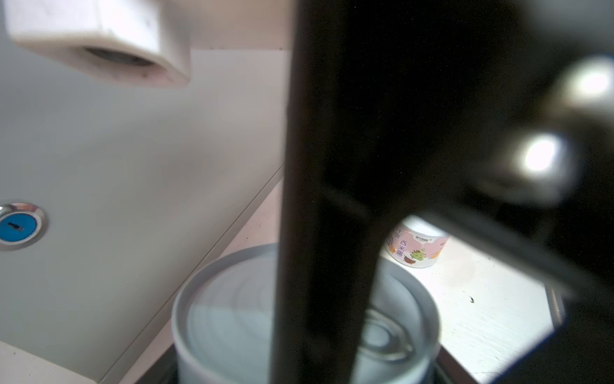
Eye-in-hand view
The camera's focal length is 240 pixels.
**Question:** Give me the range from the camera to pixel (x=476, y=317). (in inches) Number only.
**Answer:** 10.3

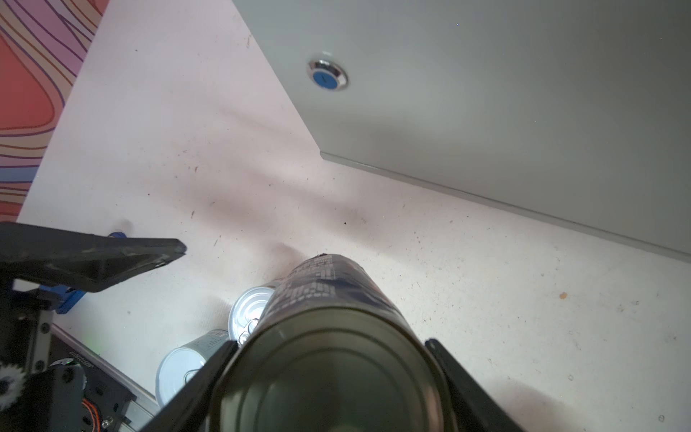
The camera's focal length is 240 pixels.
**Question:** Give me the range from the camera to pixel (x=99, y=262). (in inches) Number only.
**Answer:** 6.0

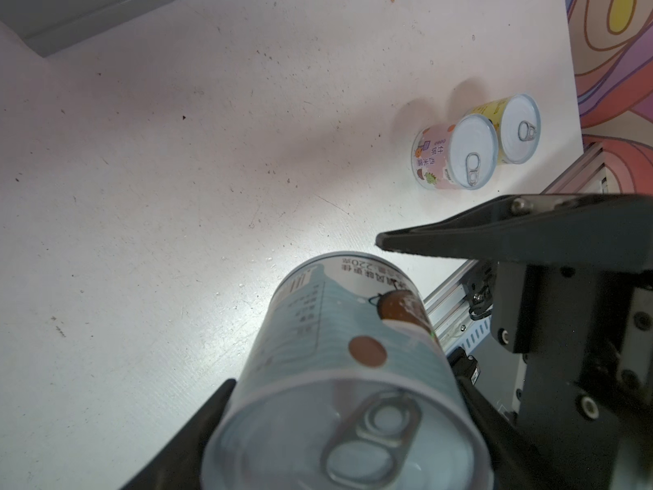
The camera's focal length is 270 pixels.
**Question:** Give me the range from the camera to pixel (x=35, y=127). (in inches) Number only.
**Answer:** 8.2

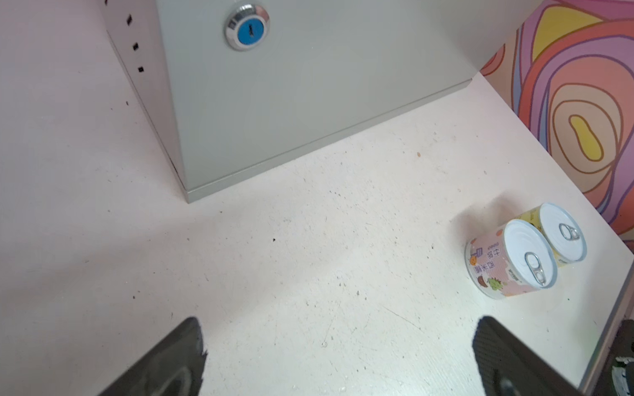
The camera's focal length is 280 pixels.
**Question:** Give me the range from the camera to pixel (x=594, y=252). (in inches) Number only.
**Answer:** 17.0

